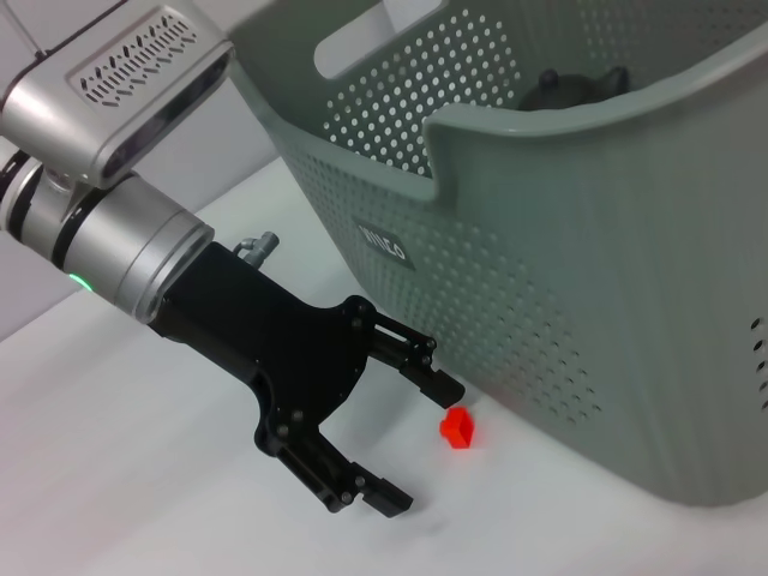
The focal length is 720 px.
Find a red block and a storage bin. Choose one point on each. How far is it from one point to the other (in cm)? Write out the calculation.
Red block: at (456, 429), depth: about 37.2 cm
Storage bin: at (625, 300), depth: about 21.9 cm
Difference in the image plane: about 7.7 cm
Depth difference = 37.2 - 21.9 = 15.3 cm
Total distance = sqrt(difference in the image plane^2 + depth difference^2) = sqrt(7.7^2 + 15.3^2) = 17.1 cm
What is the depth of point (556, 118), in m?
0.184
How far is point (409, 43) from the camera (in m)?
0.508
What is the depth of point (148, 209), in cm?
30.5
